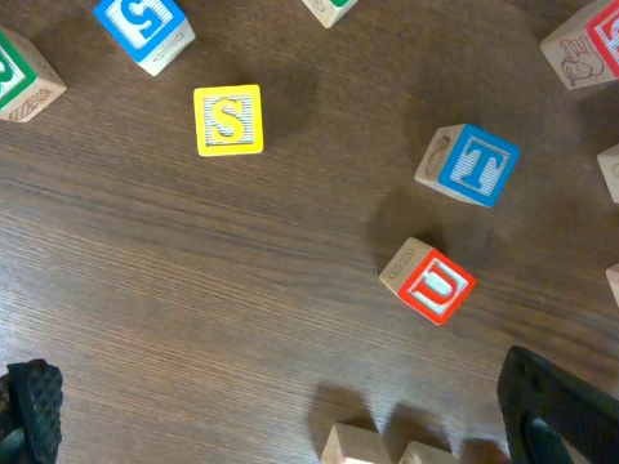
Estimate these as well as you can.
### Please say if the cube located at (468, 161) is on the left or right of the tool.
right

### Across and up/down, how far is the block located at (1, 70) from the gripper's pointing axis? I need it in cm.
left: 11.8 cm, up: 5.6 cm

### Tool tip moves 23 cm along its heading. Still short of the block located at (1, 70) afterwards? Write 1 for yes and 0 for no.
0

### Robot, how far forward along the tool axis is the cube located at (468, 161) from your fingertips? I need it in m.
0.120 m

